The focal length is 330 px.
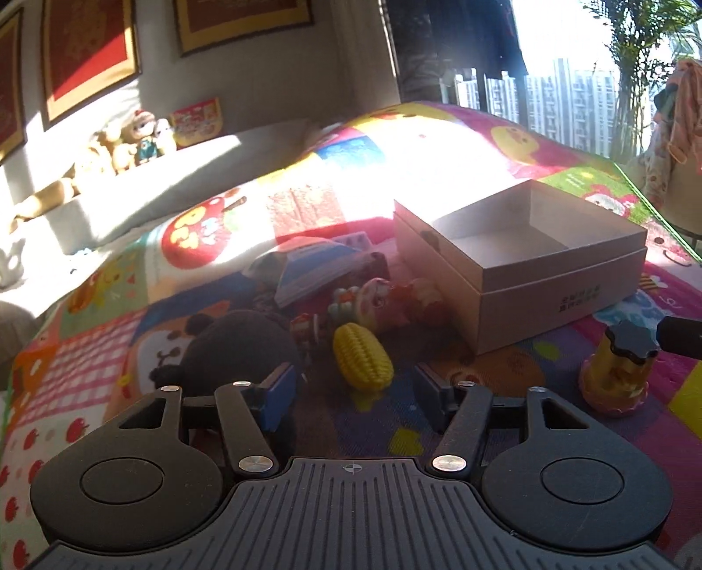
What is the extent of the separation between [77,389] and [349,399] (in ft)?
0.957

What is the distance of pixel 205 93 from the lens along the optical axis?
127.3 cm

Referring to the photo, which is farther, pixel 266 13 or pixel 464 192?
pixel 266 13

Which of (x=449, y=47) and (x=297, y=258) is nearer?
(x=297, y=258)

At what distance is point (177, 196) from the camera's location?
1.262 metres

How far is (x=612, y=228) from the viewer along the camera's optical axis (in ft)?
0.805

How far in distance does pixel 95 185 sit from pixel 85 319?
1333mm

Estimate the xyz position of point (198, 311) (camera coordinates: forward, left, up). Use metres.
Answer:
(0.341, 0.172, -0.025)

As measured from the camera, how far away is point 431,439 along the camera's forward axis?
0.167m

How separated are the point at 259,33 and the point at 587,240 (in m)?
1.651

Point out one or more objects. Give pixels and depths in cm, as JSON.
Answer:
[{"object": "toy corn cob", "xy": [361, 361], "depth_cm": 20.2}]

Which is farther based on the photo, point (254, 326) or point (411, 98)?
point (411, 98)

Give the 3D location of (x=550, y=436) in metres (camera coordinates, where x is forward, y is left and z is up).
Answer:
(0.063, -0.048, -0.036)

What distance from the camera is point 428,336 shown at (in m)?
0.245

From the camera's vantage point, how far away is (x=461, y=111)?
0.586 metres

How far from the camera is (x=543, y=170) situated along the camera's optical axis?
489mm

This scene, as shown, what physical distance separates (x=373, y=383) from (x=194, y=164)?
1.403 m

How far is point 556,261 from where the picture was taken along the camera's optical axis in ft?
0.633
